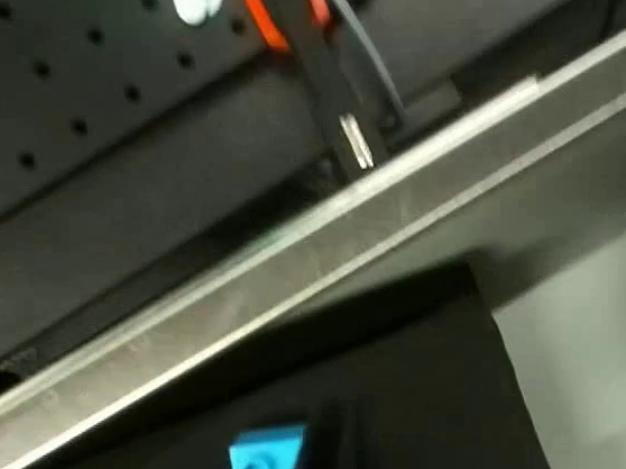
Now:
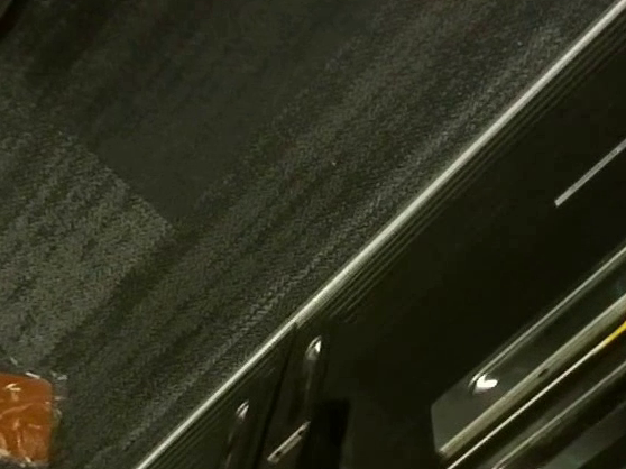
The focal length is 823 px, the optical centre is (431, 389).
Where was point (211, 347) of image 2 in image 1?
out of view
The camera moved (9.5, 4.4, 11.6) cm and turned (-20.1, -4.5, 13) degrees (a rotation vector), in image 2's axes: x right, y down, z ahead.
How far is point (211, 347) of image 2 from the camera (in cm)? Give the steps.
Same point in image 1: out of view, so can't triangulate
Depth by eye ≈ 101.0 cm
